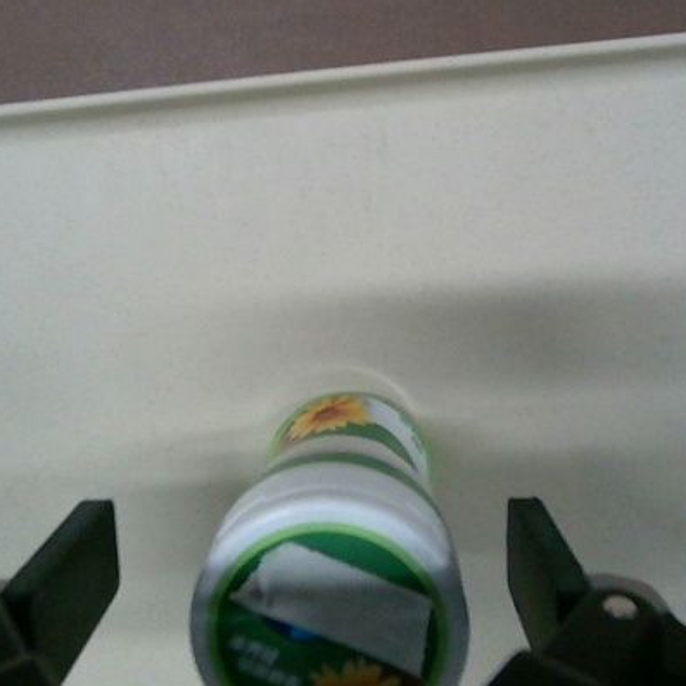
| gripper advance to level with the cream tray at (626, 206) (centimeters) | 5.4 |
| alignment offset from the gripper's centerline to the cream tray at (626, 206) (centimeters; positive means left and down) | (-9.0, -6.8) |
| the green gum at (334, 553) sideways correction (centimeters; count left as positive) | -0.6 |
